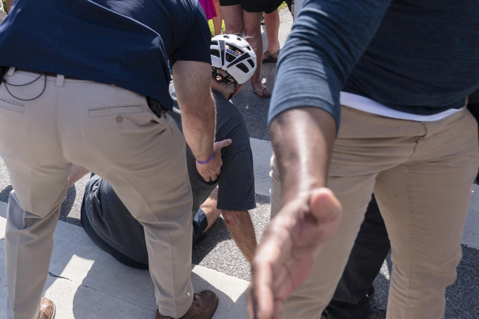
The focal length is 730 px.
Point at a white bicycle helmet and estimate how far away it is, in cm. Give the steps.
Location: (232, 58)
Endpoints: (215, 36), (249, 79)
Size in pixels = sqrt((249 - 215)^2 + (79 - 36)^2) = 55 px
Physical size: about 23.1 cm
Distance = focal length * physical size / size in pixels = 730 * 23.1 / 55 = 306.6 cm
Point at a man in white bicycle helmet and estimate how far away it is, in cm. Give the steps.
Location: (204, 192)
Endpoints: (122, 262), (254, 53)
Size in pixels = sqrt((254 - 122)^2 + (262 - 53)^2) = 247 px
Physical size: about 99.7 cm
Distance = focal length * physical size / size in pixels = 730 * 99.7 / 247 = 294.7 cm
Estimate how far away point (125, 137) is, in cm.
234.4
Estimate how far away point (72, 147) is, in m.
2.33
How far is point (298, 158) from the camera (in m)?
1.60
